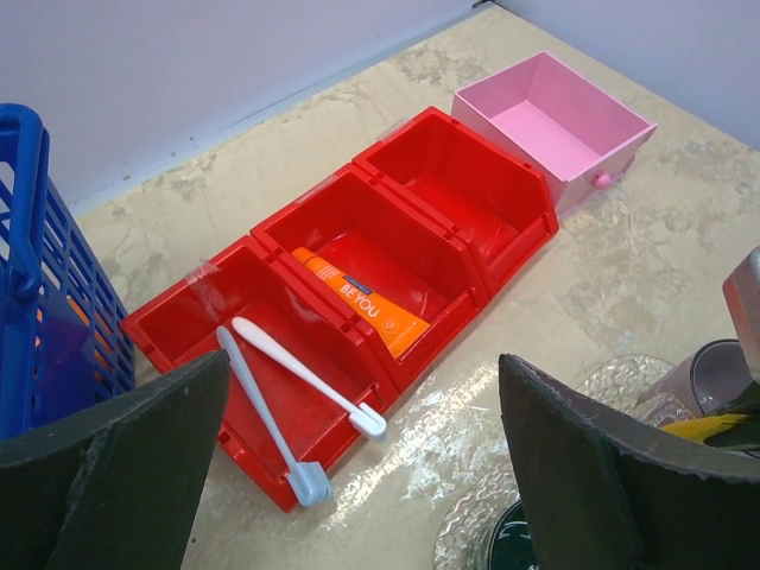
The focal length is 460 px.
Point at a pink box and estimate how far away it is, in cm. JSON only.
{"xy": [537, 109], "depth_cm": 60.6}
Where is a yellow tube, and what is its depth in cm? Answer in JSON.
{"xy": [397, 325], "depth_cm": 38.6}
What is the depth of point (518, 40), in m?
0.700
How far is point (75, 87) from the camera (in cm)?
44.6
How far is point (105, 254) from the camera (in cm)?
46.2
